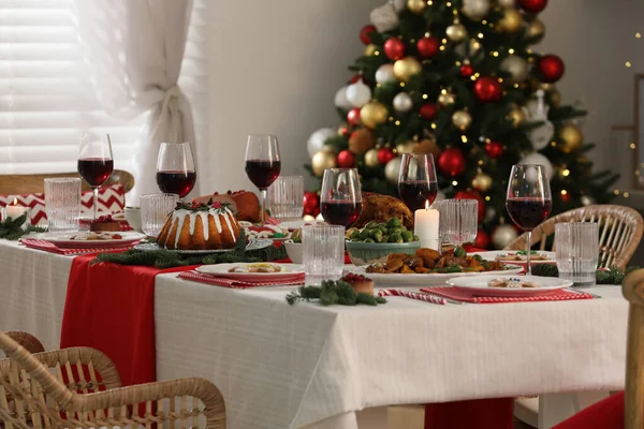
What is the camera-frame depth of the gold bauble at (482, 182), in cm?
701.1
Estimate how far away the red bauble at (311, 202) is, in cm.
746.7
